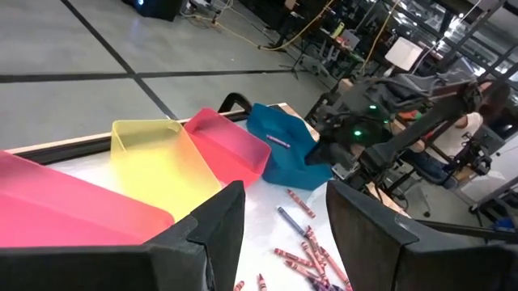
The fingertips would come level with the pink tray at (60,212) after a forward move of 21 centimeters.
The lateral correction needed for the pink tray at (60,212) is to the left.
